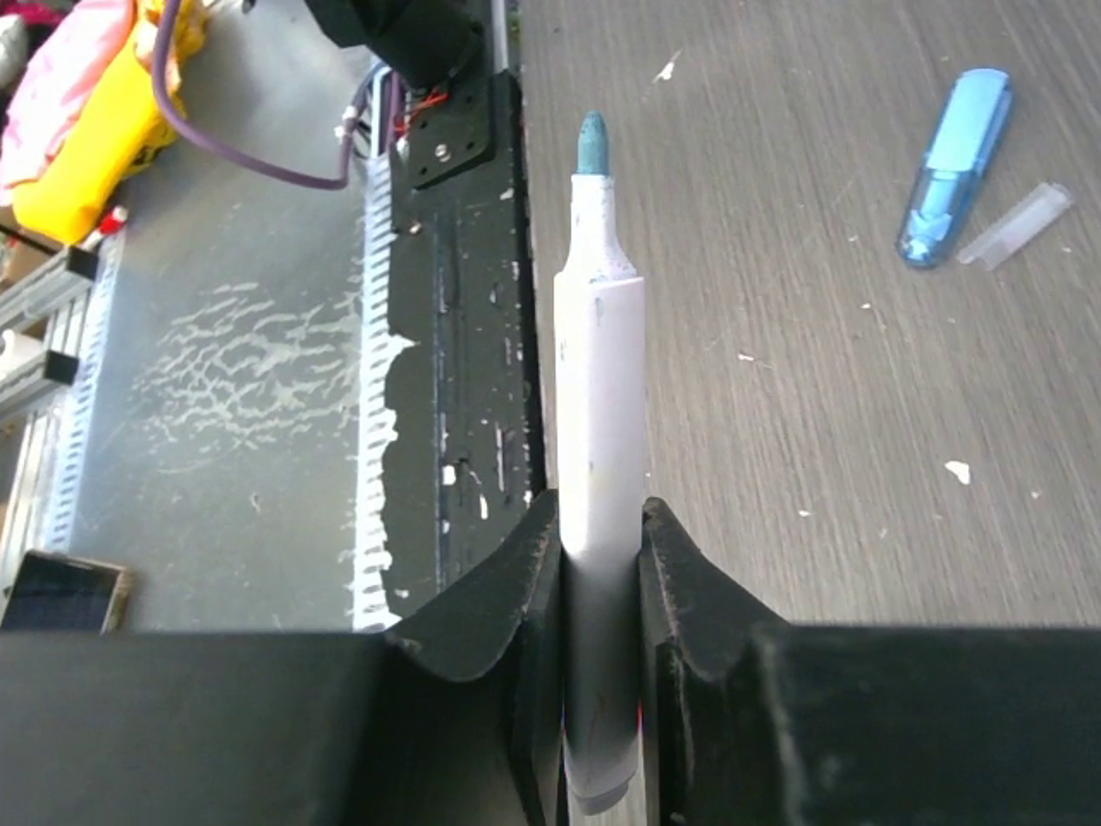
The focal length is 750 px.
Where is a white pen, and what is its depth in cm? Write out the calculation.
Pixel: (602, 377)
Edges: (558, 463), (646, 462)
Span in pixels = sqrt((646 - 558)^2 + (463 - 462)^2) = 88 px
Physical span ≈ 1.3 cm
Distance from the camera = focal length * physical span / span in pixels = 750 * 1.3 / 88 = 11.1 cm
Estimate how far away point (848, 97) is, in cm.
35.9
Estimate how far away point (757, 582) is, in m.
0.31
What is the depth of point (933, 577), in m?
0.28
